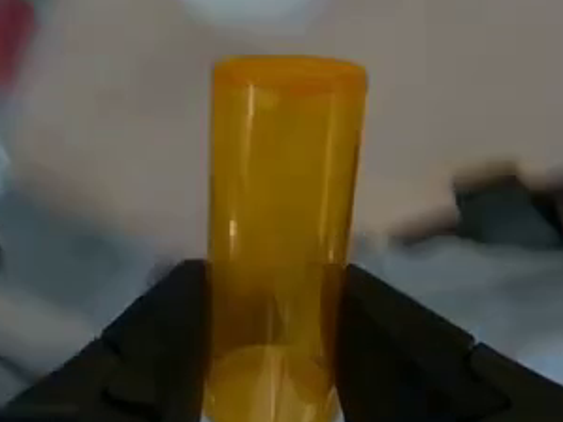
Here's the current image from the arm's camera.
Q1. Looking at this photo, would you say pixel column 373, row 12 is nearer to the camera than pixel column 81, row 166?
A1. yes

Q2. I want to know how far pixel column 80, row 36 is from the camera. I need it in m.
A2. 0.196

Q3. Could you estimate how far pixel column 430, row 38 is from the camera (m)?
A3. 0.197

Q4. Taking pixel column 385, row 311 as the reference, how far behind it is pixel column 300, row 4 in depth (m)?
A4. 0.100

Q5. How far is pixel column 289, row 144 from where the picture was taken (m)?
A5. 0.083

Q6. What is the distance between pixel column 300, row 4 and pixel column 385, row 311, measured point to point (m)?
A6. 0.126

